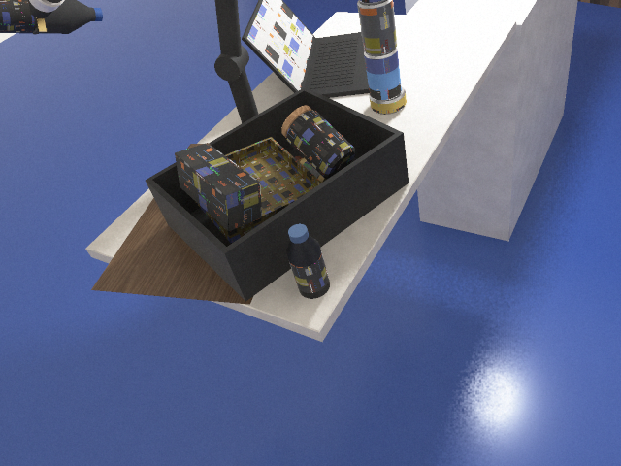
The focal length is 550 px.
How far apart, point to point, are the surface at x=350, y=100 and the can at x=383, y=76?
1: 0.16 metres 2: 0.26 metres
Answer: 1
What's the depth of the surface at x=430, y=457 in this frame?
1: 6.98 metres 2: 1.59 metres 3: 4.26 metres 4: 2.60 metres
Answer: 2
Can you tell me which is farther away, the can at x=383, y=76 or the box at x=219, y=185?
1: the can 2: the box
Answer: 1
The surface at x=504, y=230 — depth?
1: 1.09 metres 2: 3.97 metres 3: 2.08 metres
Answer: 3
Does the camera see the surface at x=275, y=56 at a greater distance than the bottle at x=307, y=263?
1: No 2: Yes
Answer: 2
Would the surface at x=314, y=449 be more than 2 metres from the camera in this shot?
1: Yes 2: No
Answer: 2
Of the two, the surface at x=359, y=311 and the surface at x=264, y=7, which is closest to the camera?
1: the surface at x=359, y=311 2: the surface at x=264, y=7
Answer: 2
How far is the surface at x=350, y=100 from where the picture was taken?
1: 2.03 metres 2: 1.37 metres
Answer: 2
